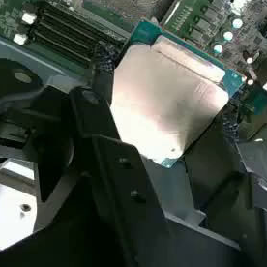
Please tell me the depth of pixel (213,212) as seen from the camera. Give it in centimeters. -> 11.7 centimetres.
Can you tell how far pixel (201,70) is from the camera, in centimeters? -> 14.5 centimetres.
Pixel (201,70) from pixel (137,122), distance, in centimeters? -> 3.2 centimetres.
which is deeper pixel (245,177) or pixel (127,104) -> Pixel (127,104).
I want to know how far pixel (103,187) is from pixel (213,212). Give it in centimeters. -> 5.1 centimetres.
Estimate the distance from the camera to pixel (103,187). Give it in centimeters. -> 7.8 centimetres.
Taking depth into account, what's the distance between pixel (245,177) and pixel (182,49), in centimeters? -> 5.0 centimetres.
